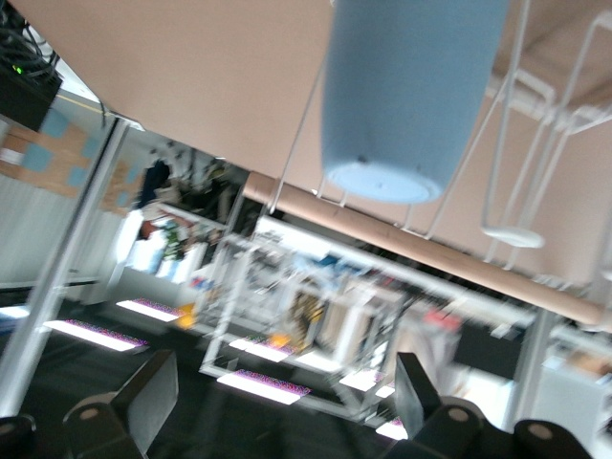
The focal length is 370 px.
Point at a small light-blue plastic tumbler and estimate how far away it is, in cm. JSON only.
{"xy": [414, 95], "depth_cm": 13.0}
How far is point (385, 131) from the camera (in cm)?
13.0
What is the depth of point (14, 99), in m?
0.670
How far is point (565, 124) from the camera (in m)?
0.318
